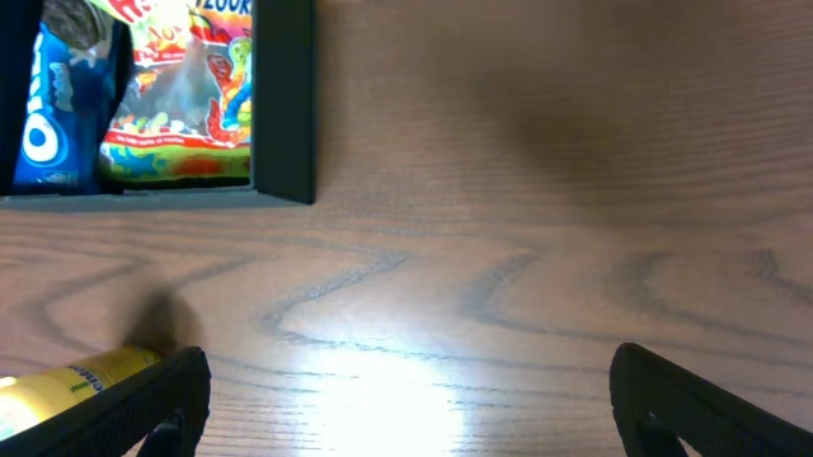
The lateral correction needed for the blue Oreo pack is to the left.
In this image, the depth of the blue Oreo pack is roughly 0.265 m.
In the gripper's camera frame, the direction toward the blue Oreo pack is up.
